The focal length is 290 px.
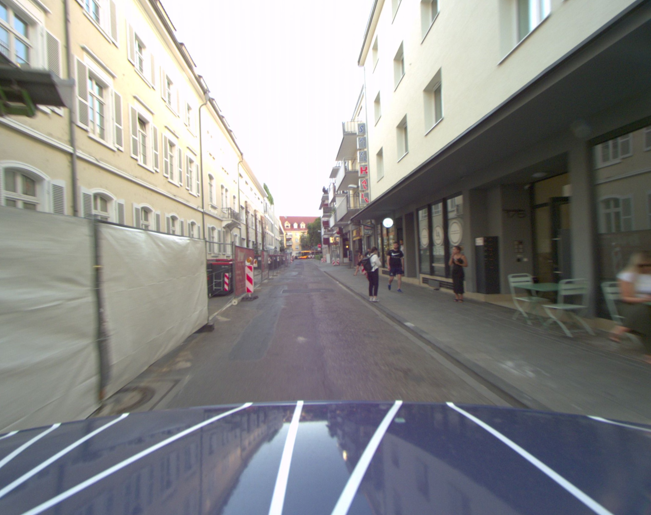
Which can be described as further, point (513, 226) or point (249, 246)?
point (249, 246)

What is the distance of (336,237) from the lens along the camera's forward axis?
42028 millimetres

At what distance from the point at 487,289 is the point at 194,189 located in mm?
17364

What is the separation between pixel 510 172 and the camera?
22.3 ft

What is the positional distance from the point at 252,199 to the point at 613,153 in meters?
41.3

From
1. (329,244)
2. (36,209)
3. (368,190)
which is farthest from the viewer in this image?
(329,244)

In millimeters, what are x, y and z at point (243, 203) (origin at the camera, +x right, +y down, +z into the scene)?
(-10316, -6617, 35138)

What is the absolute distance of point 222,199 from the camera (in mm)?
25372

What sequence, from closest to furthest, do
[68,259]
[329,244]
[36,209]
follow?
[68,259]
[36,209]
[329,244]

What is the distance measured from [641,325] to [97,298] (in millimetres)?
6010

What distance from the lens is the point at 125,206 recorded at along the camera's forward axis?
1072 cm

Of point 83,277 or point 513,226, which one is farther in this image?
point 513,226

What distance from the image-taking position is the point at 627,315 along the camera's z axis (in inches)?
159

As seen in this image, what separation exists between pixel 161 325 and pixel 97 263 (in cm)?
142

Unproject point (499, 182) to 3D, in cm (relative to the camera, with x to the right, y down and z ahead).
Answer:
(403, -177, 725)

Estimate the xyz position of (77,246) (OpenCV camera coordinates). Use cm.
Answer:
(-223, -10, 241)

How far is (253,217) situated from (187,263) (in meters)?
39.4

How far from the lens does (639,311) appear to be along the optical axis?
13.4 feet

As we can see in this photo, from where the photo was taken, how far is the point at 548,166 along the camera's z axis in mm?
5892

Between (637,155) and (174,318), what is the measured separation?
7.86 metres

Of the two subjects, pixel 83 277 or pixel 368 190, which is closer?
pixel 83 277

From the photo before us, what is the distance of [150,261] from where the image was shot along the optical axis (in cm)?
361

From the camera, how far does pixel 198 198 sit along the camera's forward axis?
18.9m
